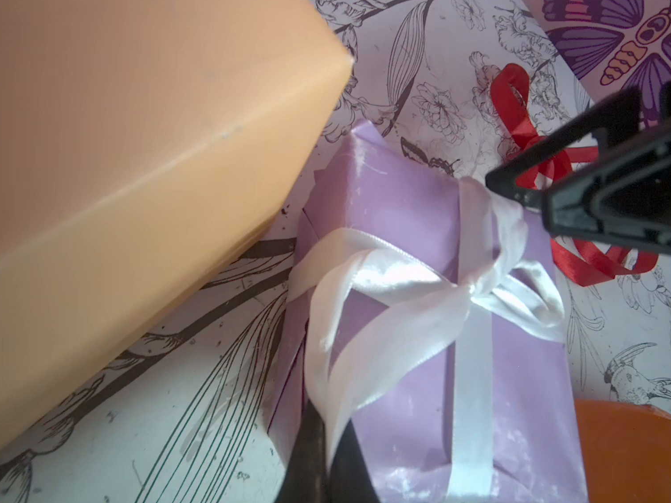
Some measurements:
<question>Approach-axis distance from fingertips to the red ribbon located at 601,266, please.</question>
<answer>Something like 7.6 inches.</answer>
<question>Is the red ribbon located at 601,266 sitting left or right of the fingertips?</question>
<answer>Right for the red ribbon located at 601,266.</answer>
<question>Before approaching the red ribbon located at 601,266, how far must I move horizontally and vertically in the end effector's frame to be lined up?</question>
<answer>Move 10.8 inches to the right and 2.6 inches down.</answer>
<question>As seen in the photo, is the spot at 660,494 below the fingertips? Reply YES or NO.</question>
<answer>YES.</answer>
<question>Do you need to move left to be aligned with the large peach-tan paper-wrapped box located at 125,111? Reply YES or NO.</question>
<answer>YES.</answer>
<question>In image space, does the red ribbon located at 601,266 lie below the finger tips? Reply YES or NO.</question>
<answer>NO.</answer>
